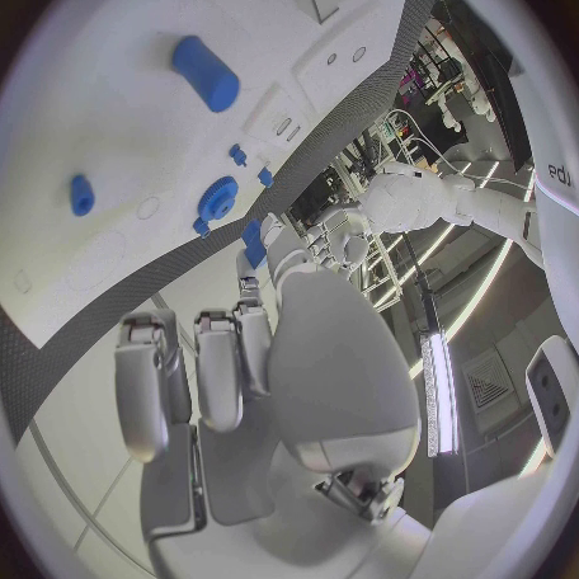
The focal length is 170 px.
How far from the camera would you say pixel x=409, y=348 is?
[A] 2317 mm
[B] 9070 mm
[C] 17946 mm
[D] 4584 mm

[A]

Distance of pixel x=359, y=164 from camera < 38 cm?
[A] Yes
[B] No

[B]

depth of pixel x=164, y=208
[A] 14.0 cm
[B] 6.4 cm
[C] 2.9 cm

[A]

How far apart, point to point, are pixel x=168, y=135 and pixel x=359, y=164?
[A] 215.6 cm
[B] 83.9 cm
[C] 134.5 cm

[B]

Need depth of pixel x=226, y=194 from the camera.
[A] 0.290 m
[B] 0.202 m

[B]

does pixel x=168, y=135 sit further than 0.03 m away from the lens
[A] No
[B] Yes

[B]

